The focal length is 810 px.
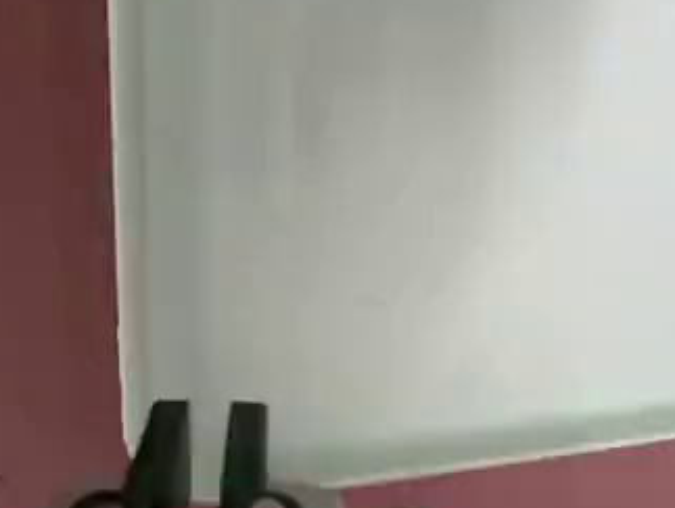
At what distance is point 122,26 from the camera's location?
197 millimetres

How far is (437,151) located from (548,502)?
15.8 cm

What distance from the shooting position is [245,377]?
0.260m

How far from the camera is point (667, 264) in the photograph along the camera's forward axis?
29.5cm

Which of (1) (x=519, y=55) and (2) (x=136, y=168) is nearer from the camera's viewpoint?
(2) (x=136, y=168)

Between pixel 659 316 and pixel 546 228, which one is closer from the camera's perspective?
pixel 546 228

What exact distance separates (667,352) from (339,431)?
0.127m

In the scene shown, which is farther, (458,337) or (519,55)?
(458,337)

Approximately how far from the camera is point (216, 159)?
22.3 cm

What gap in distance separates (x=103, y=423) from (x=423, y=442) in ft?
0.367

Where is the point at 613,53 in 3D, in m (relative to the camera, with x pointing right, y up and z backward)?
(0.083, 0.061, -0.249)

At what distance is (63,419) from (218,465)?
2.09 inches

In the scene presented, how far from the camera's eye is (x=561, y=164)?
261mm

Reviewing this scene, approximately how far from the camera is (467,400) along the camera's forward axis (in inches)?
11.58

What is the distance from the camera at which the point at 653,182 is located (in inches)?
10.87

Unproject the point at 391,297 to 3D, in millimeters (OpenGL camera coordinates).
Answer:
(17, -14, -264)

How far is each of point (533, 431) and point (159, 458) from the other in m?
0.211

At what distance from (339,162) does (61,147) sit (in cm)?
7.8

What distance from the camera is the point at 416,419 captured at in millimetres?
291

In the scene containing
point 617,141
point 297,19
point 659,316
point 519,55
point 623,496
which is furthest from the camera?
point 623,496

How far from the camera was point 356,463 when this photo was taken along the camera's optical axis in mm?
292

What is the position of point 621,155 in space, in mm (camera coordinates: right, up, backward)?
(90, 32, -267)

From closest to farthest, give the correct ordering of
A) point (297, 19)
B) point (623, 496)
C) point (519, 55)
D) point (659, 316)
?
point (297, 19), point (519, 55), point (659, 316), point (623, 496)
